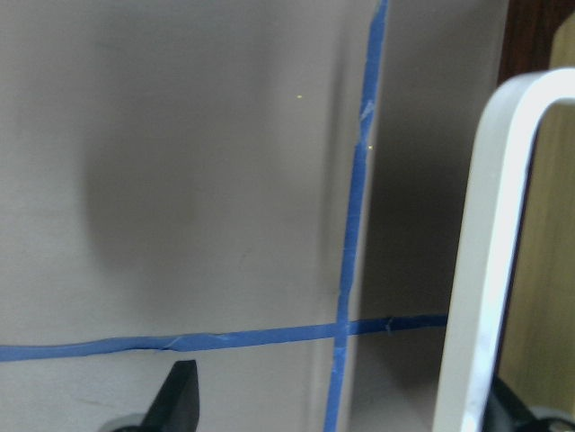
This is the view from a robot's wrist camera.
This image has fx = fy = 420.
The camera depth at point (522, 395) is eight inches.
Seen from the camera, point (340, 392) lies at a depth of eleven inches.
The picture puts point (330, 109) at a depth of ten inches.
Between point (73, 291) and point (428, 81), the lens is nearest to point (73, 291).
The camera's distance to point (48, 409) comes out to nine inches.
